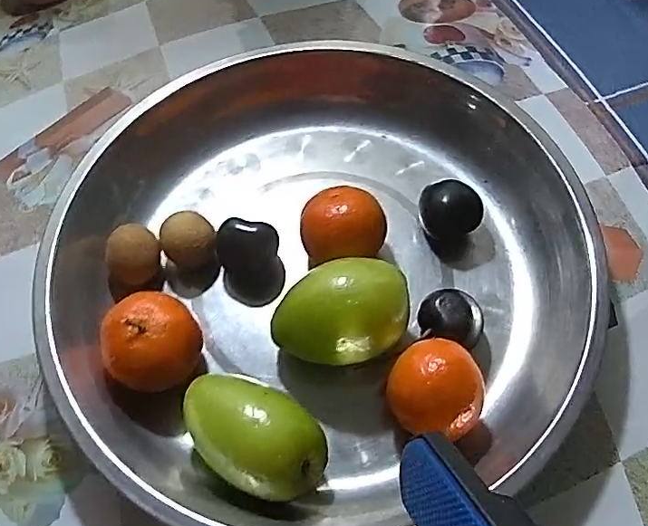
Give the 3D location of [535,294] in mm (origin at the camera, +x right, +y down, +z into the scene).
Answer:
(92, 13, 226)

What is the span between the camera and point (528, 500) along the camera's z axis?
7.57 inches

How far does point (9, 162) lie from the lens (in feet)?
0.932

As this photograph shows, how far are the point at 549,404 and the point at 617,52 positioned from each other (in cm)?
25.4

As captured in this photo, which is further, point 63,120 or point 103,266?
point 63,120

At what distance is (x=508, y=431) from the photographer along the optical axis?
193mm

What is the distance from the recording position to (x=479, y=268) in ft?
0.790

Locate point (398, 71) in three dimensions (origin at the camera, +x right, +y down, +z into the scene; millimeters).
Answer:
(41, -94, 266)

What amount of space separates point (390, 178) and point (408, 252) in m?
0.041

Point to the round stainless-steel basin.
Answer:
(546,163)

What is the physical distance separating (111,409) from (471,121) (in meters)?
0.206

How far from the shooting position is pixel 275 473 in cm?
17.3

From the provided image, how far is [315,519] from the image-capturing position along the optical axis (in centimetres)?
18.1

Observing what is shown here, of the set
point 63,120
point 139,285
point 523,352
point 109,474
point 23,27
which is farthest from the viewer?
point 23,27

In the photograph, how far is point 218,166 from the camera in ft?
0.896

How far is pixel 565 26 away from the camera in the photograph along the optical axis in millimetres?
328

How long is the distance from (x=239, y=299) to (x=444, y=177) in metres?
0.114

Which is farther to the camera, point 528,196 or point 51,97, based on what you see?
point 51,97
